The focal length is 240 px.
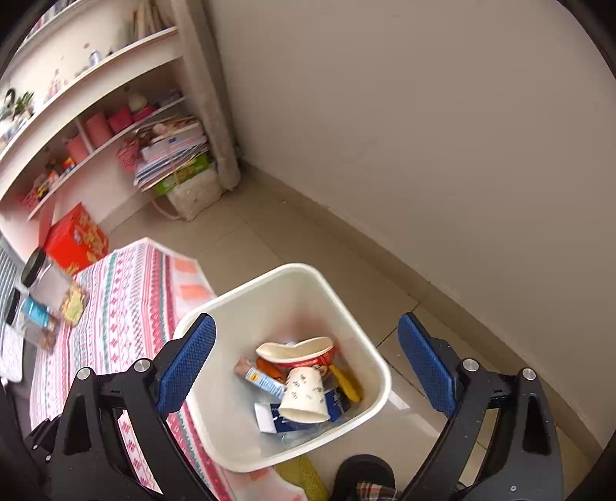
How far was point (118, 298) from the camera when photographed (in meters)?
0.33

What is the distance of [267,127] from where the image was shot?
2.234 ft

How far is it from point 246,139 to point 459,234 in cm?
83.0

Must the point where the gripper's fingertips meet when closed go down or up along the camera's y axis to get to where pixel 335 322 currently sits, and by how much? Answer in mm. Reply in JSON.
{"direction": "down", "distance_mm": 60}

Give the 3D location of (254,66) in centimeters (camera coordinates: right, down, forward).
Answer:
(-15.8, -54.3, 52.8)

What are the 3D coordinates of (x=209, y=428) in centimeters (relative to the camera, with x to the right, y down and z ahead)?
(-11.7, 20.9, 20.4)

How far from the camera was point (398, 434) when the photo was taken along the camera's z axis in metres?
0.35

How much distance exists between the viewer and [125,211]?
1.02 m

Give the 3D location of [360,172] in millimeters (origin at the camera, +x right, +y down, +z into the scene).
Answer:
(113, -171, 481)

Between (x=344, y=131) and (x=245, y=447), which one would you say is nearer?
(x=245, y=447)

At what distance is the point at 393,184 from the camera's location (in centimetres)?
42.6

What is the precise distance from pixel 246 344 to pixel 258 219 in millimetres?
527

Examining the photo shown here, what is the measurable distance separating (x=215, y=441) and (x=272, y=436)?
19.7 centimetres

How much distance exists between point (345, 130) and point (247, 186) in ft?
2.08

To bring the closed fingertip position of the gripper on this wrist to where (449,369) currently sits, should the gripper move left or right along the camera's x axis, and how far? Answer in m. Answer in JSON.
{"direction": "right", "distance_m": 0.047}

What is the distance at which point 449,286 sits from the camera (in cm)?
43.1

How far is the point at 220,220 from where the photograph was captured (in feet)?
2.84

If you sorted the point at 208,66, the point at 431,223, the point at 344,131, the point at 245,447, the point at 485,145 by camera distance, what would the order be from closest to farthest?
1. the point at 485,145
2. the point at 245,447
3. the point at 431,223
4. the point at 344,131
5. the point at 208,66

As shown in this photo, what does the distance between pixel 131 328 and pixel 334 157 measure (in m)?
0.54

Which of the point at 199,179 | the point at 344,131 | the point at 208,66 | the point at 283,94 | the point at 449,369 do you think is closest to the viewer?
the point at 449,369

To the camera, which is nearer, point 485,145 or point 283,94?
point 485,145

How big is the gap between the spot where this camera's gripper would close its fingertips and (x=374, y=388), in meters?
0.20

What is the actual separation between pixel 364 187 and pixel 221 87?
70.4 cm

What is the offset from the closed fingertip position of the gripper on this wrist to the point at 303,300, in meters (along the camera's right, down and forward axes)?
(-0.008, 0.039, 0.235)

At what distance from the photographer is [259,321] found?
1.208ft

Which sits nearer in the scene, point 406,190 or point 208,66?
point 406,190

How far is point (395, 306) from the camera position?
54.0 centimetres
